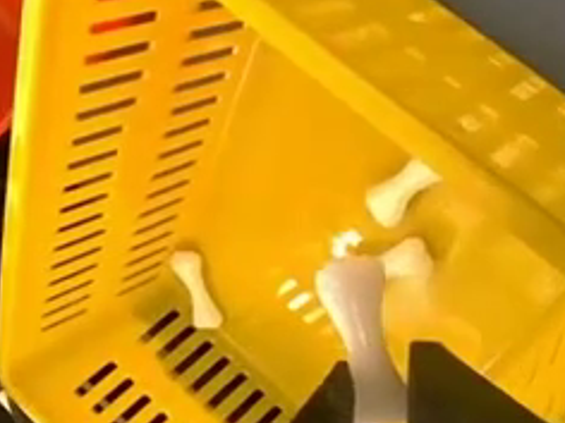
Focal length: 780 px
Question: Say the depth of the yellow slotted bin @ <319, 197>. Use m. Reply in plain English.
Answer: As far as I can tell, the yellow slotted bin @ <319, 197> is 0.183 m from the camera.

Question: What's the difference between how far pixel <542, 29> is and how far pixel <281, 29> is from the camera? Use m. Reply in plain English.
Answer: Taking pixel <281, 29> as the reference, pixel <542, 29> is farther away by 0.037 m.

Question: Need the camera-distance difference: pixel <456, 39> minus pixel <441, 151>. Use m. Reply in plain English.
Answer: In this image, pixel <456, 39> is behind pixel <441, 151> by roughly 0.039 m.

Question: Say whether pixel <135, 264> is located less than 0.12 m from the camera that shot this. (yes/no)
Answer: No.

